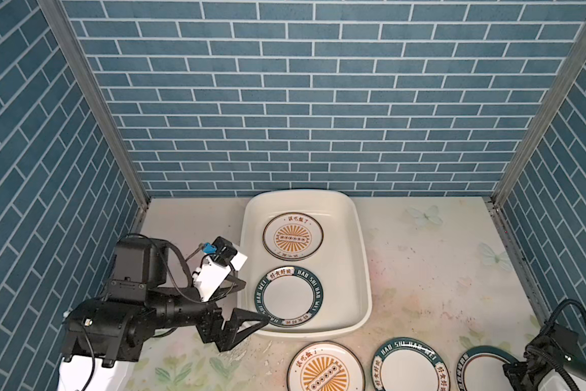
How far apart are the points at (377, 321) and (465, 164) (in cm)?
58.1
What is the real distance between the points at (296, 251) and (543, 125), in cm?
77.6
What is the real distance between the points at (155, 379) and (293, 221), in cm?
56.6
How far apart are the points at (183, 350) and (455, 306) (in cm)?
71.0
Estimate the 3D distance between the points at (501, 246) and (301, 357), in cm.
69.8
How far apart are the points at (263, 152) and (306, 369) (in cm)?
63.7
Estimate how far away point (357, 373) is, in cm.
86.7
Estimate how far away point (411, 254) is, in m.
1.103
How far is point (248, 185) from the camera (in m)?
1.242
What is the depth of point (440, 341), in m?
0.932
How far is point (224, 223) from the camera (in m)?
1.186
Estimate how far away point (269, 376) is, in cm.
87.0
